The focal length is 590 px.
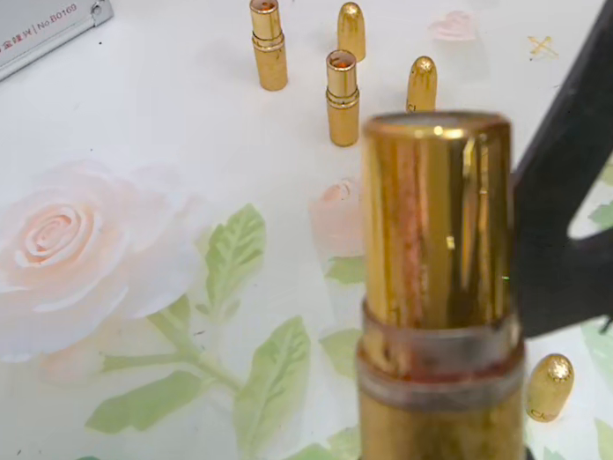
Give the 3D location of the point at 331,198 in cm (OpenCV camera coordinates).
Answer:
(1.7, -1.8, 35.4)

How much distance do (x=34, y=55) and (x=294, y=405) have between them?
278 mm

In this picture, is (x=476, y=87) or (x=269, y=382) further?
(x=476, y=87)

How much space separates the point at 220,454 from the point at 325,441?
0.045m

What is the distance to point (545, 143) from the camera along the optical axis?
0.077m

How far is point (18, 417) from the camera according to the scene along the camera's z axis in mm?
309

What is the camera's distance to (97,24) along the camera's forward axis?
1.456 feet

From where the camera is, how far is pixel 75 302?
0.335 m

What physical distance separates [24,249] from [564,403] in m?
0.281

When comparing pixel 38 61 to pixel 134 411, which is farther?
pixel 38 61

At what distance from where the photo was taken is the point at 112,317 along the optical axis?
1.078 ft

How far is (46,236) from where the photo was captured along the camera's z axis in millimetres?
357

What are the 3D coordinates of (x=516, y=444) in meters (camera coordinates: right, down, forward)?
(0.024, 0.022, 0.066)

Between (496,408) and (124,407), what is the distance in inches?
10.47

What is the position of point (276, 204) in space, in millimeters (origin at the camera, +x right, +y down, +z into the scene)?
(-14, -15, 354)

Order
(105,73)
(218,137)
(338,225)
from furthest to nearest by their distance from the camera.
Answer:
(105,73) → (218,137) → (338,225)

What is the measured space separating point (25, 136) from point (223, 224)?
0.443ft

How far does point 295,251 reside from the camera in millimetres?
337

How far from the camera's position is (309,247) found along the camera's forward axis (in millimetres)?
338

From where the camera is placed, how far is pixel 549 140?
0.251ft

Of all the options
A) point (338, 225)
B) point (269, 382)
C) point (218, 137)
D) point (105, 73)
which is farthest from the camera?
point (105, 73)

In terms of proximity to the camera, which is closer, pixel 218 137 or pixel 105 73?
pixel 218 137

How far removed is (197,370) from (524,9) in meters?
0.335
